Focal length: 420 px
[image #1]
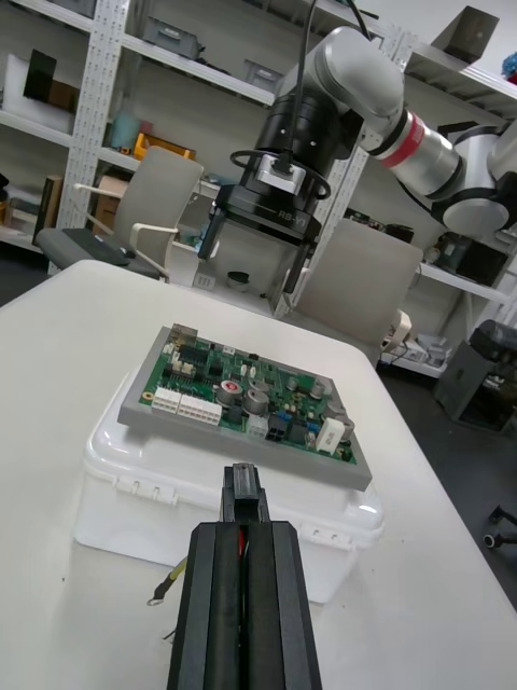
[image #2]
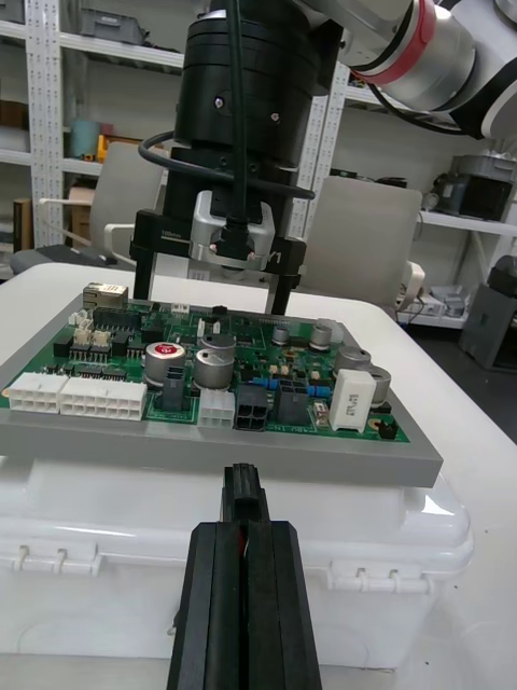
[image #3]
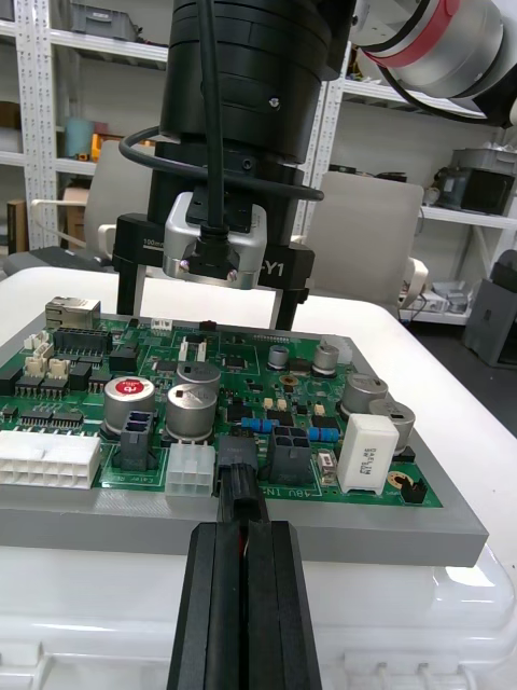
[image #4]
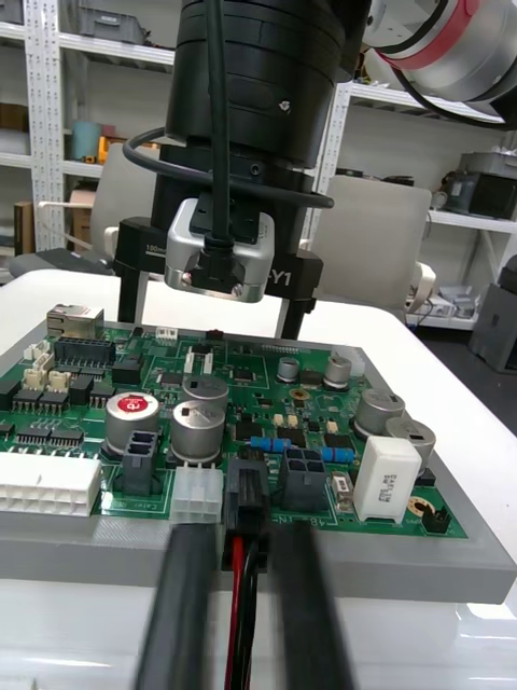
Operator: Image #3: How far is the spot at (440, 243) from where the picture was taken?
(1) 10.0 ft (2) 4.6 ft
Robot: (1)
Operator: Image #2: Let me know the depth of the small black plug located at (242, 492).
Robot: 0.4 ft
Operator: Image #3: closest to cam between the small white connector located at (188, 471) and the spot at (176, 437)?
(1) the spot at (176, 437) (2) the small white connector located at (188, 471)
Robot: (2)
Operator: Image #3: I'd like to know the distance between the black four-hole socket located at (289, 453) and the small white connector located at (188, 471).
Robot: 0.1 ft
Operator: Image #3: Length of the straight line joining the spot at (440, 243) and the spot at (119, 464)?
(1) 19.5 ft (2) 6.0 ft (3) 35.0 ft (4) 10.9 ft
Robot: (4)
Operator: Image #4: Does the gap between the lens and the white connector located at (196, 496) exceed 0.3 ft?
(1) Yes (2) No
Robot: (1)
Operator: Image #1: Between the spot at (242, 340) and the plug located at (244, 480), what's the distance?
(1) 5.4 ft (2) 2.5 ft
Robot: (2)
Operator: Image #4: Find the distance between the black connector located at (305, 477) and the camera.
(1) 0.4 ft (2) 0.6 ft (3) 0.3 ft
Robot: (1)
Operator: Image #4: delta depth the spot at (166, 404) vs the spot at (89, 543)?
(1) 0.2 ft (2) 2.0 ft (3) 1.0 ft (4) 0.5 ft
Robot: (1)
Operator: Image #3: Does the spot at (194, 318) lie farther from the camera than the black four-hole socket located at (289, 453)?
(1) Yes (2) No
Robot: (1)
